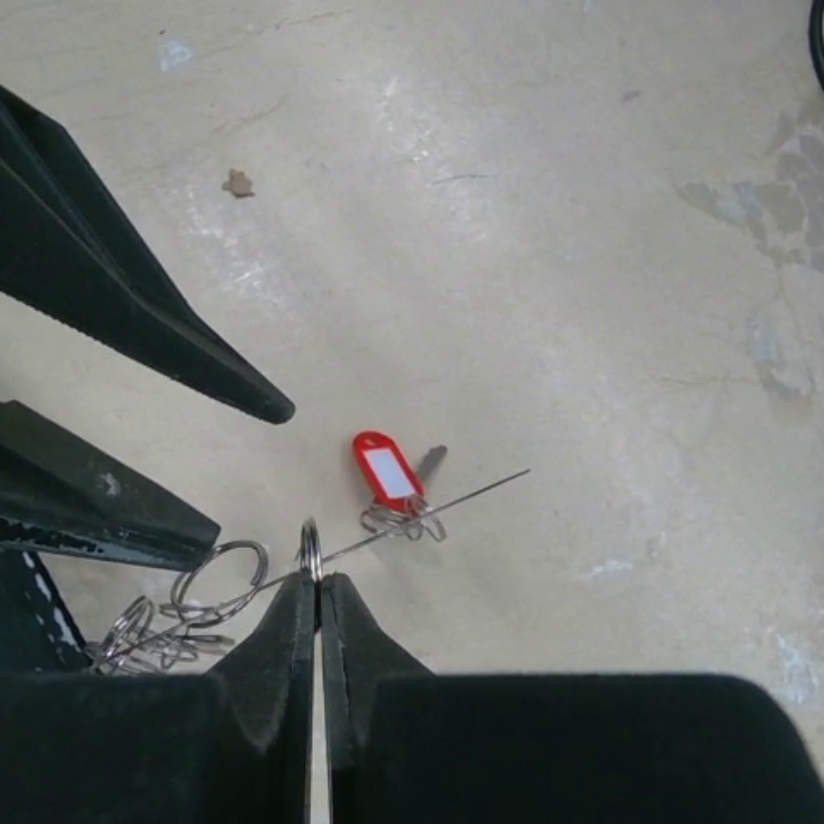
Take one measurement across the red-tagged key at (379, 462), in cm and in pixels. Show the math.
Physical span ≈ 3.8 cm
Edge pixels: (361, 434), (406, 502)
Span in the image = √((406 − 361)² + (502 − 434)²) = 82 px
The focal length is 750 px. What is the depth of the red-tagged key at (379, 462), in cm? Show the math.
Distance from the camera = focal length × physical span / span in the image = 750 × 3.8 / 82 = 34.8 cm
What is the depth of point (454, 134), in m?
0.374
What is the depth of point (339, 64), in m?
0.378
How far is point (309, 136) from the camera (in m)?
0.374
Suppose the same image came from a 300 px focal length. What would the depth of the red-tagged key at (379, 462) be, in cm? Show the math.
Distance from the camera = focal length × physical span / span in the image = 300 × 3.8 / 82 = 13.9 cm
